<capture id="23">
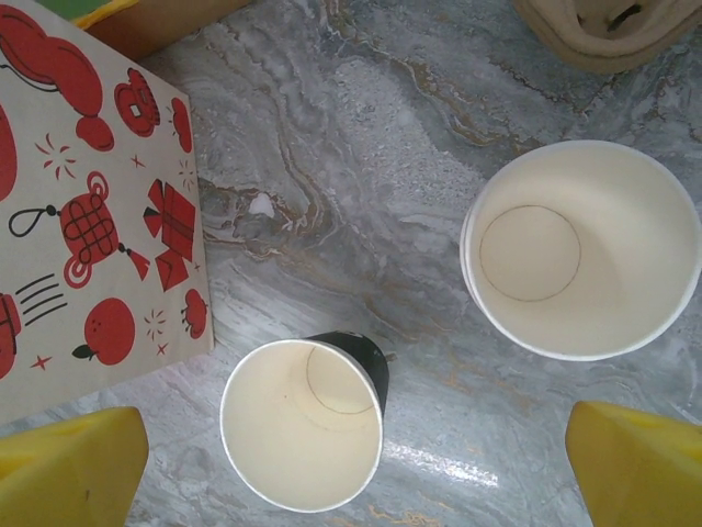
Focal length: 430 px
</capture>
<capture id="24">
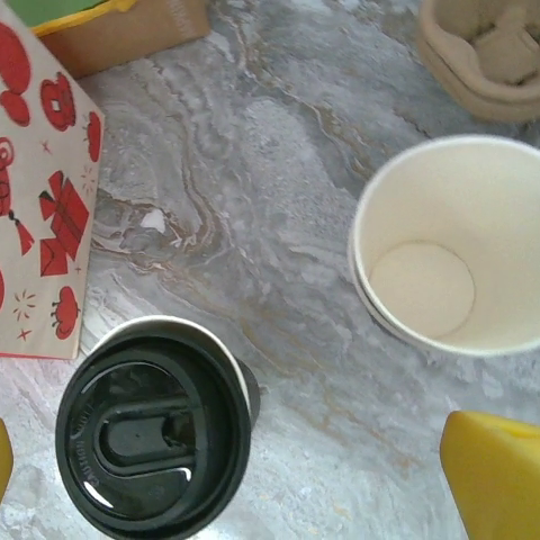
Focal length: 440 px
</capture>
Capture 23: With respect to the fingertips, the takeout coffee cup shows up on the right side of the frame.
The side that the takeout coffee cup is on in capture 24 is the left.
